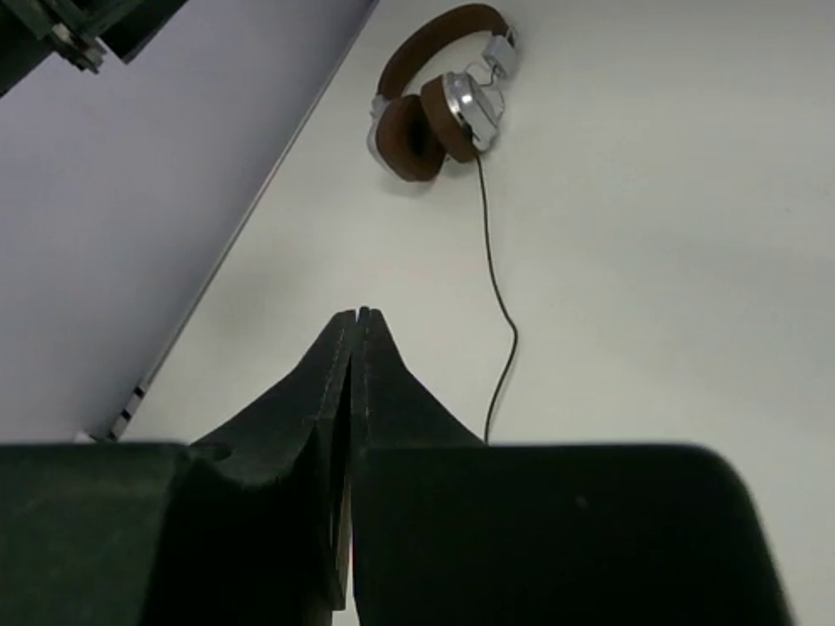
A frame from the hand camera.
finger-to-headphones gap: 429 mm
